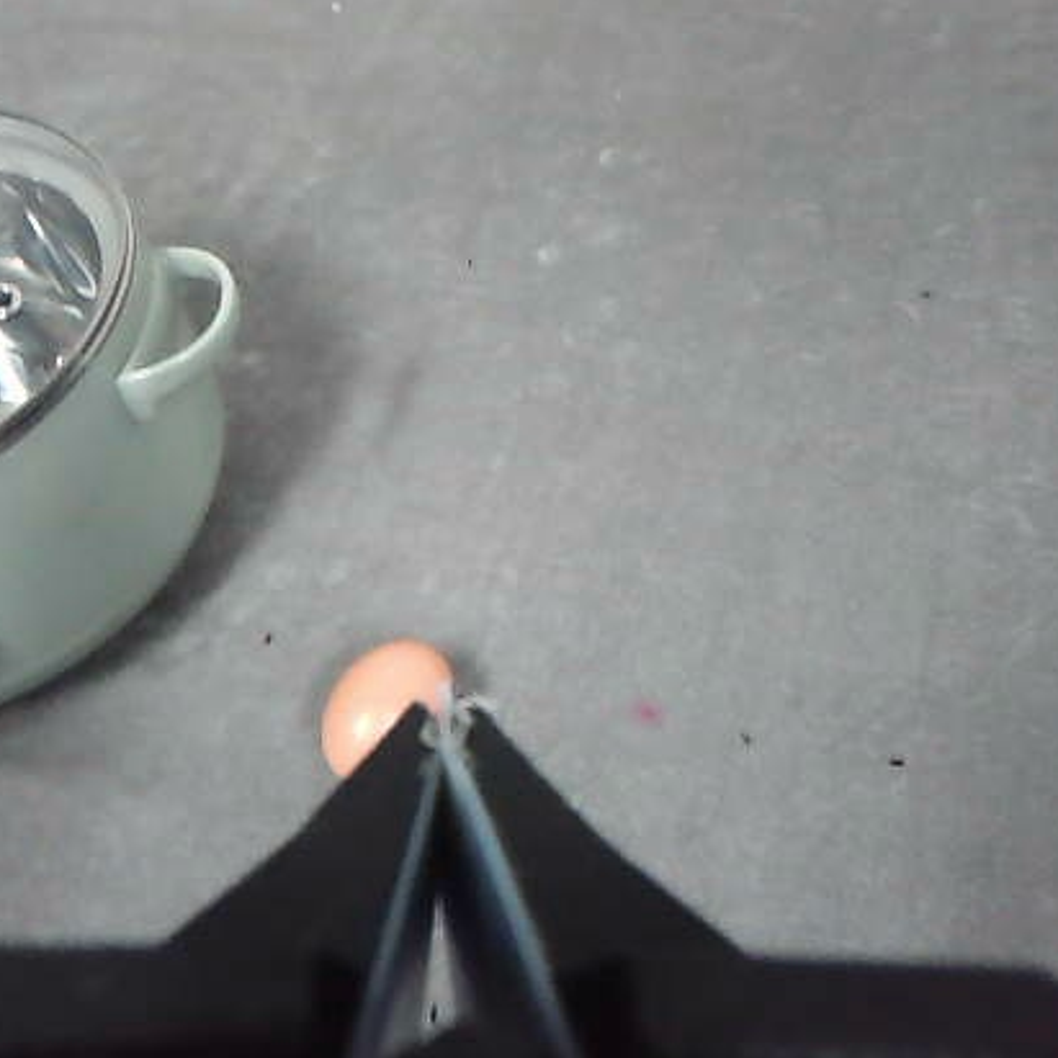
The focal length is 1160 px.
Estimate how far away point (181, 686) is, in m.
0.47
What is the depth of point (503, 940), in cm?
9.0
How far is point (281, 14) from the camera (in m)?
0.77
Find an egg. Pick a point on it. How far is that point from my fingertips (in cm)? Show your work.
Where the fingertips would meet: pixel (464, 781), depth: about 12.3 cm
Egg: pixel (397, 675), depth: about 42.5 cm
Ahead = object depth - fingertip depth = 42.5 - 12.3 = 30.2 cm
Right of the fingertips: about -2.2 cm
Down from the fingertips: about 3.4 cm
Distance = sqrt(ahead^2 + right^2 + down^2) = sqrt(30.2^2 + (-2.2)^2 + 3.4^2) = 30.5 cm
